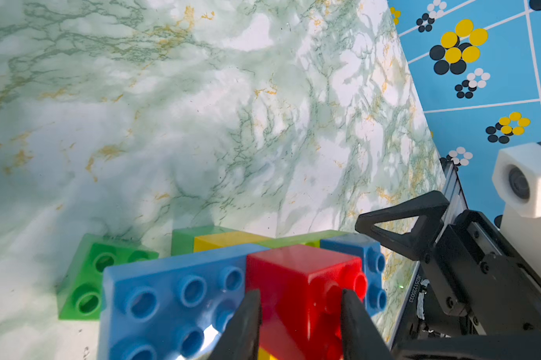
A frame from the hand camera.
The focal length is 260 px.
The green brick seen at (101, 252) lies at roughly 0.125 m from the camera.
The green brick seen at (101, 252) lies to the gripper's left.
